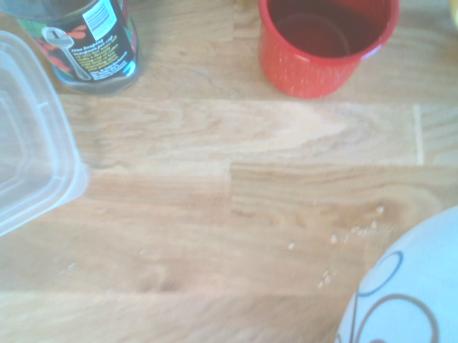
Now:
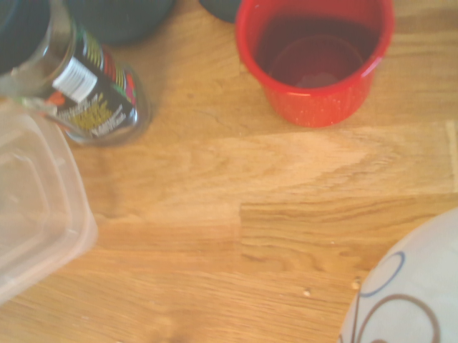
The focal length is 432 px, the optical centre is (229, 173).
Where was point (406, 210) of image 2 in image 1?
[377, 178]
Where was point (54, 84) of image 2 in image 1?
[83, 17]
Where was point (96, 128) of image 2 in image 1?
[97, 71]
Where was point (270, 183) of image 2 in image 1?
[260, 146]
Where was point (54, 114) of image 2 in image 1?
[66, 48]
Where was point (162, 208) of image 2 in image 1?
[152, 162]
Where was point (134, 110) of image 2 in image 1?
[134, 59]
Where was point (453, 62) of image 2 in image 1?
[420, 55]
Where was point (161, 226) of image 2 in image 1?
[151, 179]
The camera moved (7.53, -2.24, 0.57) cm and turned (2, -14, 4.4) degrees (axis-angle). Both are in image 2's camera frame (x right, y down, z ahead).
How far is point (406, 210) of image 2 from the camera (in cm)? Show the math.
Match in image 1: (377, 178)
Lens distortion: small
With the camera's turn undone = (377, 178) rotated by (-2, 14, -4.4) degrees = (509, 178)
Shift in x = 509 - 406 = 103 px
Pixels from centre = 509 - 229 = 280 px
Depth = (focal length * move right - pixels from centre * move ahead) / shift = (432 * 7.53 - 280 * 0.57) / 103 = (3252.96 - 159.6) / 103 = 3093.36 / 103 = 30.0 cm
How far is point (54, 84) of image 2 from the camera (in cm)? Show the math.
Match in image 1: (83, 17)
Lens distortion: small
With the camera's turn undone = (83, 17) rotated by (-2, 14, -4.4) degrees = (185, 48)
Shift in x = 185 - 54 = 131 px
Pixels from centre = 185 - 229 = -44 px
Depth = (focal length * move right - pixels from centre * move ahead) / shift = (432 * 7.53 - (-44) * 0.57) / 131 = (3252.96 - (-25.08)) / 131 = 3278.04 / 131 = 25.0 cm
